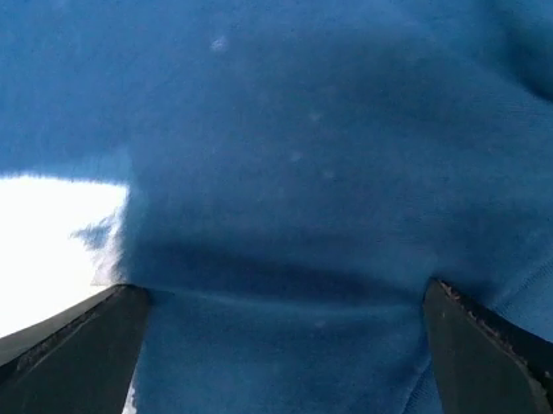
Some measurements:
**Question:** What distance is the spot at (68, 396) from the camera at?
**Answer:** 4.0 inches.

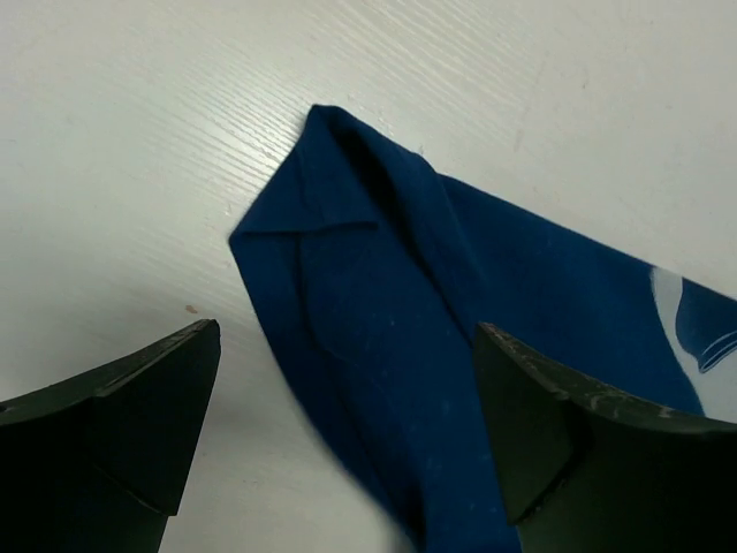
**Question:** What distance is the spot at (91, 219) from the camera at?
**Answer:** 8.6 inches.

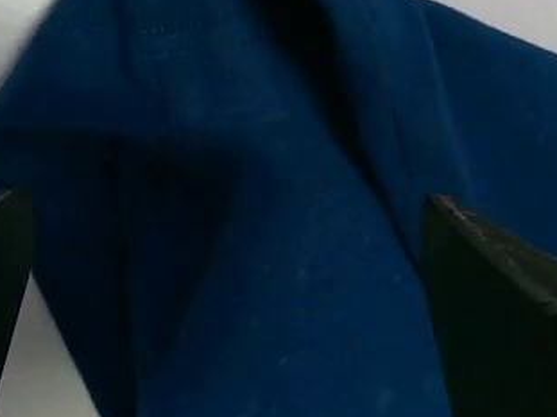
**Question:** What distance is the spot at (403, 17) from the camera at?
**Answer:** 7.6 inches.

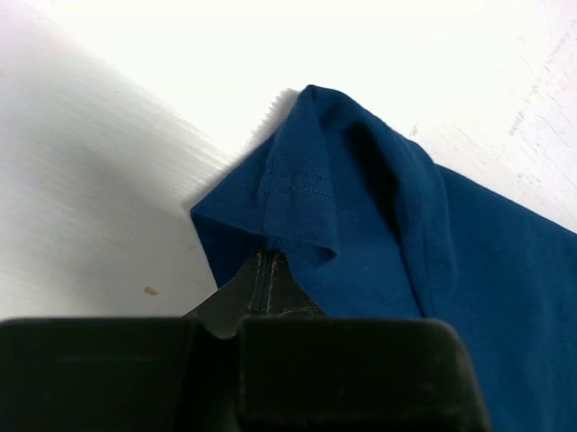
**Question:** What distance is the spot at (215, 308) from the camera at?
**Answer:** 3.4 inches.

